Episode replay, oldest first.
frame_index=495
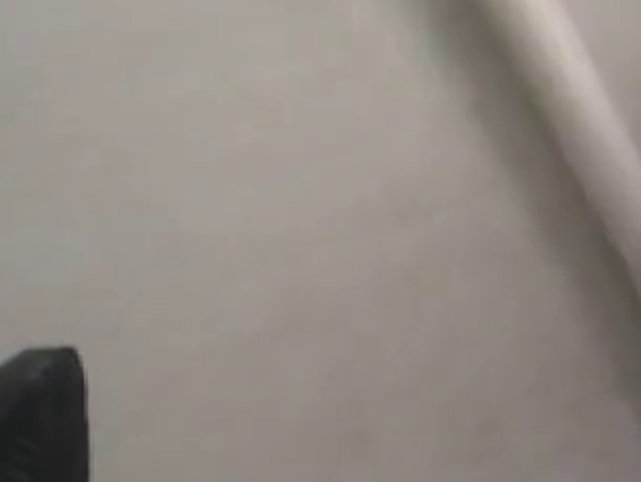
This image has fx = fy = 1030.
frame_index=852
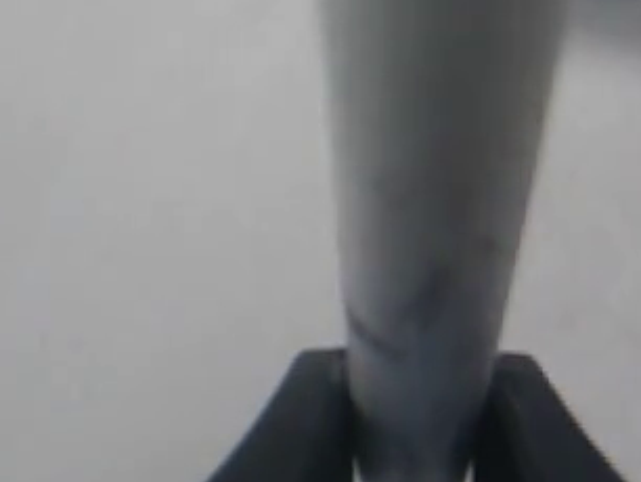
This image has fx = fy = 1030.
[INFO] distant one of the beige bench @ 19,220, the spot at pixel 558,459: the beige bench @ 19,220
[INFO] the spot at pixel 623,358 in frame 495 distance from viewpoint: 22.3 centimetres
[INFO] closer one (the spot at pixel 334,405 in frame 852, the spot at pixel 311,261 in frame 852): the spot at pixel 334,405 in frame 852
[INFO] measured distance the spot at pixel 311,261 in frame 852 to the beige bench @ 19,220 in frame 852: 10.5 centimetres
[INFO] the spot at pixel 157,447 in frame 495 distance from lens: 23.8 centimetres
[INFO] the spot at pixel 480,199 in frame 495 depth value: 22.6 centimetres
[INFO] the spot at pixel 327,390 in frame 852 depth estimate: 10.5 centimetres
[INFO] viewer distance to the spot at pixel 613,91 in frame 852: 24.5 centimetres
